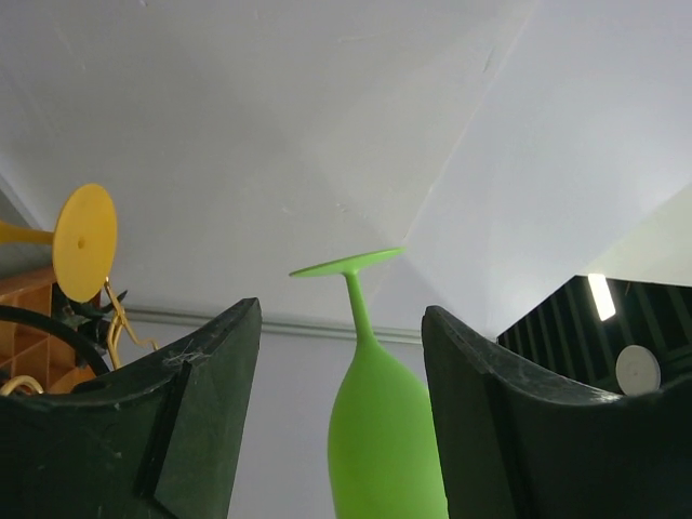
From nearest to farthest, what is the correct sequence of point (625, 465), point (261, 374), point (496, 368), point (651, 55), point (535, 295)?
point (625, 465)
point (496, 368)
point (651, 55)
point (535, 295)
point (261, 374)

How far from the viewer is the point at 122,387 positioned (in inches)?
2.86

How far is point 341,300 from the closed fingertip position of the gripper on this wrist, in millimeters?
755

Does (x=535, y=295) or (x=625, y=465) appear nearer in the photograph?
(x=625, y=465)

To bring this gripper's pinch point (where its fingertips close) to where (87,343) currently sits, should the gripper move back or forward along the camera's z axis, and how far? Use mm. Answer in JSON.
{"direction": "forward", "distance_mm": 183}

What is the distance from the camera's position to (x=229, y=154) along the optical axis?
541 mm

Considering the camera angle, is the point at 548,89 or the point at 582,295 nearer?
the point at 548,89

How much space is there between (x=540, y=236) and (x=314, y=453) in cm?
61.5

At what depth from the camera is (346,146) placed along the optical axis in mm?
528

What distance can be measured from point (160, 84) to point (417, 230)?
16.27 inches

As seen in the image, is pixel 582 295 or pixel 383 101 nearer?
pixel 383 101

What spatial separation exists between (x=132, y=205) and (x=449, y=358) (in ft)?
2.091

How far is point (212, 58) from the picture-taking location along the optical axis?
0.426 meters

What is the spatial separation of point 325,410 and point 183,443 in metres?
0.897

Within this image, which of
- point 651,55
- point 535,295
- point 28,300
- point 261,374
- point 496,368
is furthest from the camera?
point 261,374

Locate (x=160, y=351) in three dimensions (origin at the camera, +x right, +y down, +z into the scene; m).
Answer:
(-0.042, 0.021, 0.096)

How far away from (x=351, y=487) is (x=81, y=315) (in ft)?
1.970

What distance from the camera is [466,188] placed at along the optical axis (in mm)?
594

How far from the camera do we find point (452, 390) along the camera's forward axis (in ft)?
0.350

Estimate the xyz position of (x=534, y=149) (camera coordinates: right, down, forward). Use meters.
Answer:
(0.237, -0.140, 0.529)

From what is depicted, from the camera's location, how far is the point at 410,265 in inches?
30.46

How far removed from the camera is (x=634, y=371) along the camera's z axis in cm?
178.8

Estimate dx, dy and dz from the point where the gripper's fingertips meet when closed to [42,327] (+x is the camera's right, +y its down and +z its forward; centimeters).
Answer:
(-24.1, 3.6, 18.7)

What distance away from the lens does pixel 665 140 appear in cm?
51.2

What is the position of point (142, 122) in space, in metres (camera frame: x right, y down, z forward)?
(-0.241, -0.163, 0.497)

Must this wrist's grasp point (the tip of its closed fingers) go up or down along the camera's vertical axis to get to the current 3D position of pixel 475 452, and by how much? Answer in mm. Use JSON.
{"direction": "down", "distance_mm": 24}

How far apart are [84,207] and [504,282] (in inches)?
29.16
